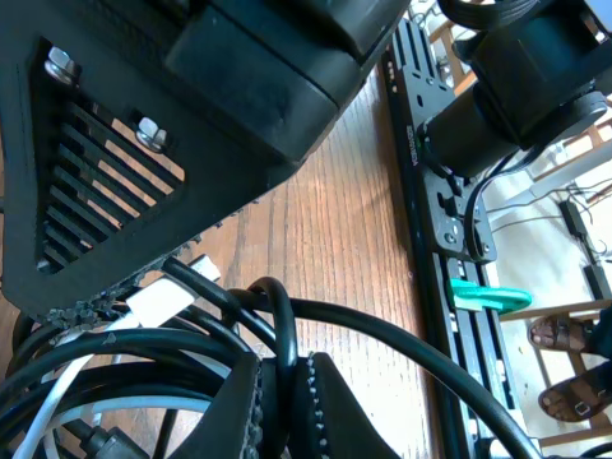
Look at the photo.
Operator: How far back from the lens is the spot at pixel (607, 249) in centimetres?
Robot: 234.5
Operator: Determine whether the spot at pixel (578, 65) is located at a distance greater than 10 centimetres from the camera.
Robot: Yes
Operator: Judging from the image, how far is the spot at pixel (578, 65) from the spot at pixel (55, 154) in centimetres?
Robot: 28.2
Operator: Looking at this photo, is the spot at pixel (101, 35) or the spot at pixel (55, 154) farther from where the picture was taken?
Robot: spot at pixel (55, 154)
